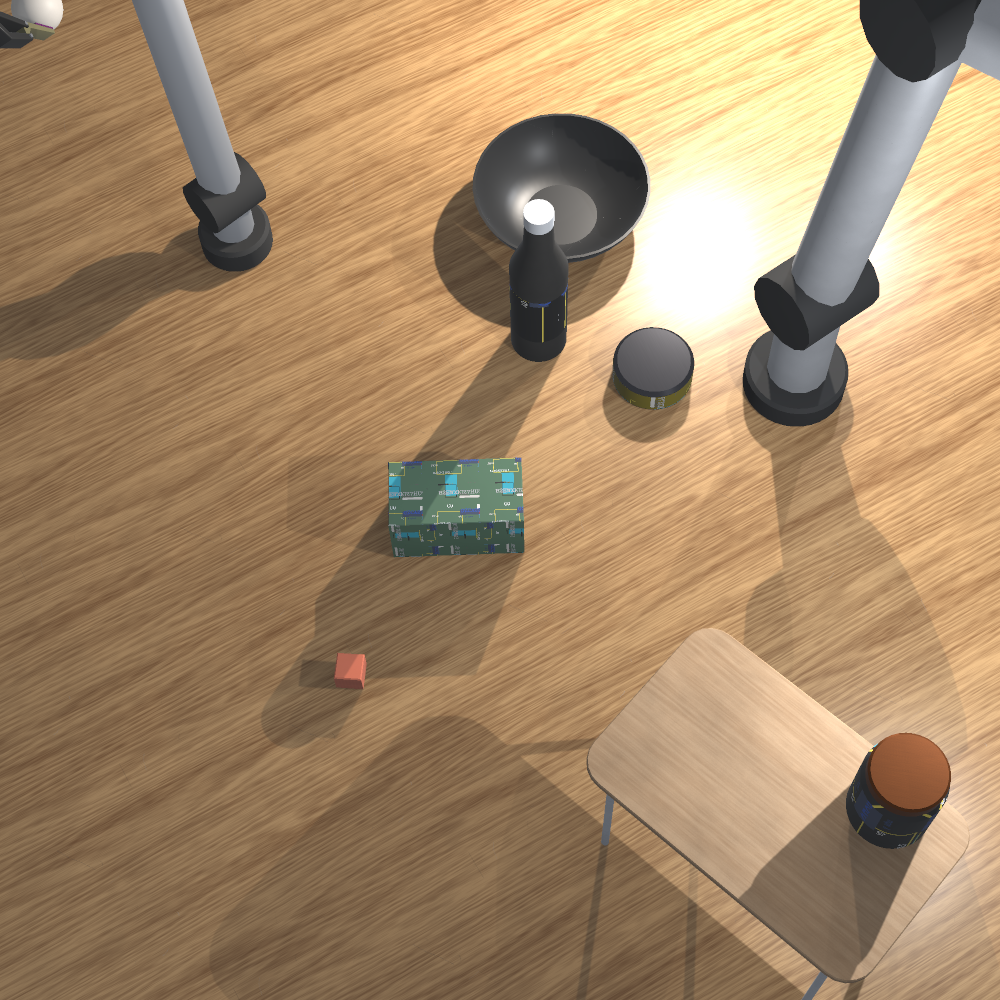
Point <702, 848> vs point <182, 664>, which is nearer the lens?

It's point <702, 848>.

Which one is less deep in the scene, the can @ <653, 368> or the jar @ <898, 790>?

The jar sits closer.

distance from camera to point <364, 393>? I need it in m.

Approximately 1.91 metres.

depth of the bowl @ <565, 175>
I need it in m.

Around 2.03 metres.

